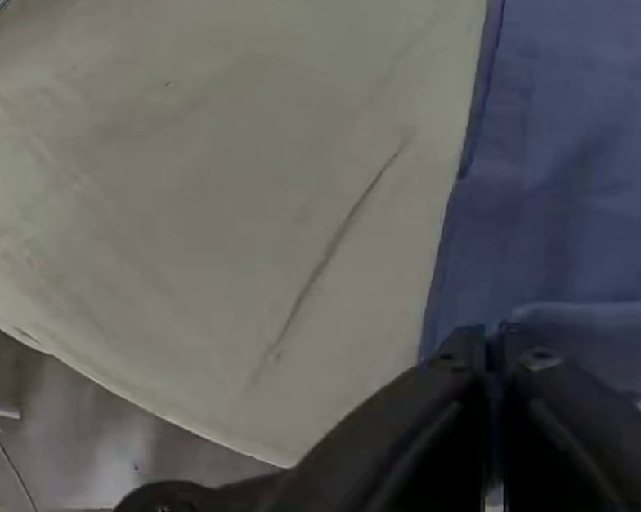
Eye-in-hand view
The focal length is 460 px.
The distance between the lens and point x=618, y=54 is 18.8 cm.
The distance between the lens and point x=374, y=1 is 22.9 cm.
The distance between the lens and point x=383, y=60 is 20.5 cm.
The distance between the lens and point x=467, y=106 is 18.6 cm.
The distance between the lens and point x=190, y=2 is 24.7 cm.
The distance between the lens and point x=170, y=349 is 15.7 cm.
